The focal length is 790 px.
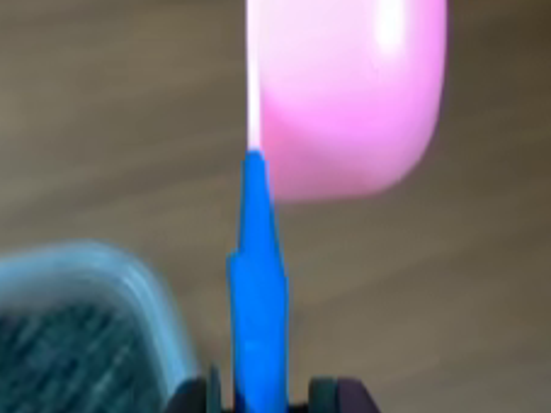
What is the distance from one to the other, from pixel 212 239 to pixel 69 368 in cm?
10.4

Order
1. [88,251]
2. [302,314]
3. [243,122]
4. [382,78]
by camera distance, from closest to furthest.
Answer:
1. [382,78]
2. [88,251]
3. [302,314]
4. [243,122]

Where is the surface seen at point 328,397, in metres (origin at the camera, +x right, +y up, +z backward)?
(0.006, -0.021, -0.089)

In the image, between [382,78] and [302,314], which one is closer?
[382,78]

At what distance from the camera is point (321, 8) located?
13.0 centimetres

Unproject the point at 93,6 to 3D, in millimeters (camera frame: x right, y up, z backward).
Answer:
(-114, 125, -482)

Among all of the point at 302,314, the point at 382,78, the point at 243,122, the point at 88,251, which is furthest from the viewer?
the point at 243,122

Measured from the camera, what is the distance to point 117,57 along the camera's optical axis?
0.47 meters

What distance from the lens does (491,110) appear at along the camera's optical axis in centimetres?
47.1

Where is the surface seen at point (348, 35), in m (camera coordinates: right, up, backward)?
(0.012, 0.029, -0.131)

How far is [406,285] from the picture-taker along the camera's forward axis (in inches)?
16.88

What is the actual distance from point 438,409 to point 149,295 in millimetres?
163

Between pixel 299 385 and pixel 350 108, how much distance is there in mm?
292

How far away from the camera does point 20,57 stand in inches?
18.34

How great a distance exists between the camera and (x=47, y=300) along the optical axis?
0.37 meters

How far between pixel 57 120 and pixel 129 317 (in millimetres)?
139

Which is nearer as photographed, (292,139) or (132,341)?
(292,139)

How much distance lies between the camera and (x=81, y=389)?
14.40 inches

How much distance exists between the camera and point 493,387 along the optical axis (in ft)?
1.35

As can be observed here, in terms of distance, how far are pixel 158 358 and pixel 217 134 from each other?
14.0 centimetres

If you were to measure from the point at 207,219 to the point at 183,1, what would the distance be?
5.78 inches

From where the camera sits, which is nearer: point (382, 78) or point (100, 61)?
point (382, 78)

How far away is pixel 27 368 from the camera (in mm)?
362
